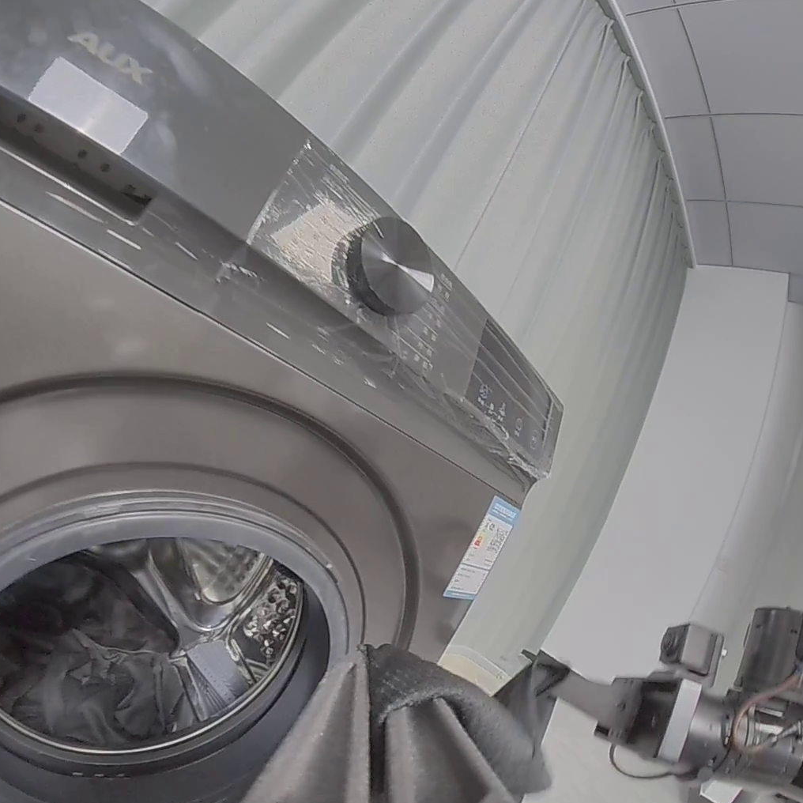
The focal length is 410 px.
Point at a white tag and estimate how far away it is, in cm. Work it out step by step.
Location: (502, 515)
Opposite edges: (458, 599), (508, 503)
Size in pixels = sqrt((508 - 458)**2 + (599 - 503)**2) = 108 px
Real size ~ 11.1 cm
Depth = focal length * real size / size in pixels = 410 * 11.1 / 108 = 42.1 cm
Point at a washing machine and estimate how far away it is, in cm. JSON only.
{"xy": [148, 423], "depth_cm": 19.8}
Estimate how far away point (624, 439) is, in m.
2.12
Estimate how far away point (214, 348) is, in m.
0.20
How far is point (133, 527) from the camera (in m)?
0.20
